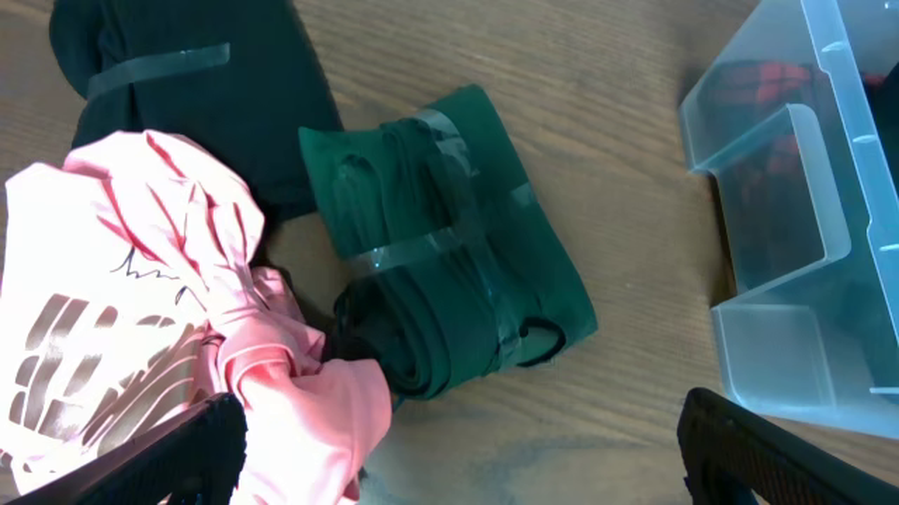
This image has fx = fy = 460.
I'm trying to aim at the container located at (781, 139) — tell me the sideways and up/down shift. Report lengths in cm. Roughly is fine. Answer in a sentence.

Aligning the claw with the container in the end effector's frame takes 18 cm to the right and 2 cm up.

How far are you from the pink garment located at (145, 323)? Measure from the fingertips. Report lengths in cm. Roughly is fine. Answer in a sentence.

The gap from the gripper tips to the pink garment is around 20 cm.

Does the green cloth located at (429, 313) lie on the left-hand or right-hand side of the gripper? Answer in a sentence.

Relative to the end effector, the green cloth located at (429, 313) falls on the left.

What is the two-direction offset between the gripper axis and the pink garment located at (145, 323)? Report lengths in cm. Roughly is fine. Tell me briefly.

It's 15 cm to the left and 6 cm down.

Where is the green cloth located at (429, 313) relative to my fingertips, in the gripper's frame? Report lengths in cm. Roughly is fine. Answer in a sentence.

It's 1 cm to the left, 6 cm down and 12 cm forward.

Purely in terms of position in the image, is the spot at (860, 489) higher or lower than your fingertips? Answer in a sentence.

In the image, the spot at (860, 489) appears lower than the fingertips.

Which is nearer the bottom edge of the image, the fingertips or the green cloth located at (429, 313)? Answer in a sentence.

The fingertips are nearer the bottom of the image than the green cloth located at (429, 313).

